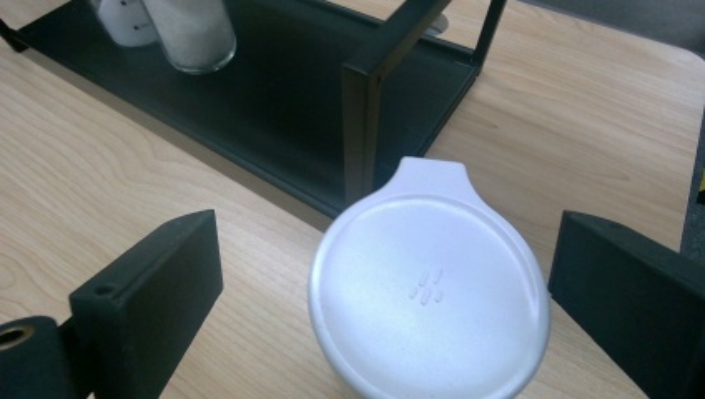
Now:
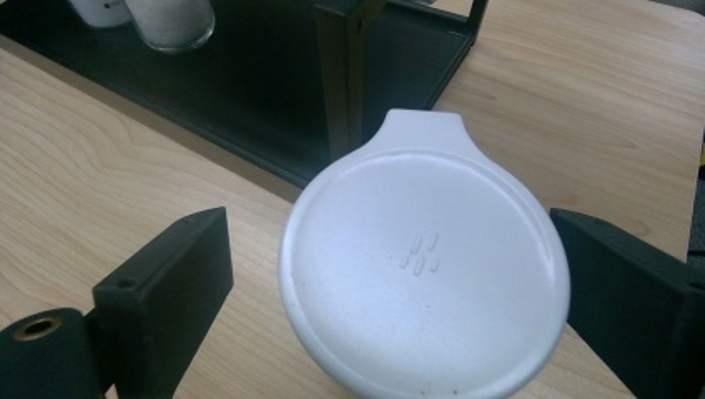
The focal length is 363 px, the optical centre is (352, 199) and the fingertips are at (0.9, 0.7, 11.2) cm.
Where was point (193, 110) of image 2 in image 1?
[214, 130]
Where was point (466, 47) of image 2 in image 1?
[471, 78]
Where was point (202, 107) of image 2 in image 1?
[221, 127]
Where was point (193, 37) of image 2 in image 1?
[216, 60]
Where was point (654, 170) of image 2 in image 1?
[645, 201]
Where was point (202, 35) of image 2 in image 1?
[223, 58]
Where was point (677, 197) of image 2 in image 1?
[666, 228]
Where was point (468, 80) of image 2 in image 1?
[472, 109]
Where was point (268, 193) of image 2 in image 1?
[281, 210]
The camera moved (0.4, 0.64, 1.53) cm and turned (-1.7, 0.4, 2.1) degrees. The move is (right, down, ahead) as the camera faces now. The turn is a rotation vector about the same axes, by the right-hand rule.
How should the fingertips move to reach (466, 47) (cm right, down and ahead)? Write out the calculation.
Same point in image 1: (471, 78)
Lens distortion: small
Corrected for the turn = (471, 78) rotated by (1.7, -0.4, -2.1) degrees = (465, 62)
Parallax in y = 62 − 47 = 15 px
Pixels from centre = 62 − 199 = -137 px
Depth = (focal length × move down − pixels from centre × move ahead) ÷ parallax = (363 × 0.64 − (-137) × 1.53) ÷ 15 = (232.32 − (-209.61)) ÷ 15 = 441.93 ÷ 15 = 29.5 cm
Right of the camera ≈ 9.4 cm
Down from the camera ≈ -12.5 cm
From the fingertips = (right, down, depth) − fingertips = (9.4, -12.5, 29.5) − (0.9, 0.7, 11.2) = (8.5, -13.2, 18.3) cm
Would the fingertips close on that exact spot? no
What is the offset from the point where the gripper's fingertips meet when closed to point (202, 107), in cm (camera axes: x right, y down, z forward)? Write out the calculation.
Same point in image 1: (221, 127)
Lens distortion: small, but there's too little parallax to triangulate reliably
Depth ≈ 26.8 cm
Right of the camera ≈ -11.2 cm
Down from the camera ≈ -6.9 cm
From the fingertips = (right, down, depth) − fingertips = (-11.2, -6.9, 26.8) − (0.9, 0.7, 11.2) = (-12.1, -7.6, 15.6) cm
Would the fingertips close on that exact spot? no
